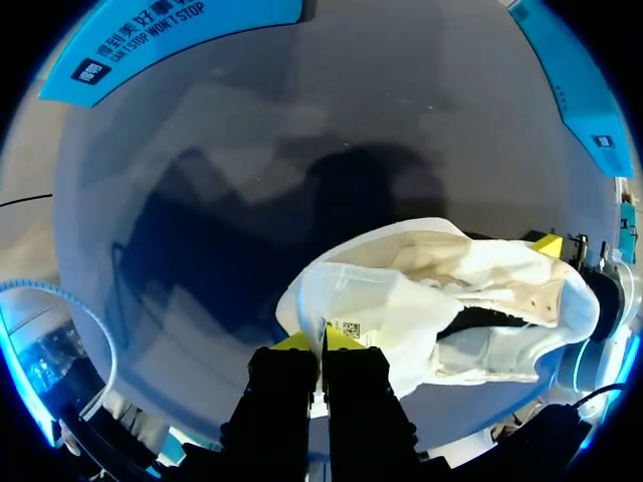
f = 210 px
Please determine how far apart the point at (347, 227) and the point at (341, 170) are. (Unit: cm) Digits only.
4.3
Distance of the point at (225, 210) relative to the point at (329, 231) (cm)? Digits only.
8.4
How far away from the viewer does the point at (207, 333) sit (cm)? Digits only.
18.1
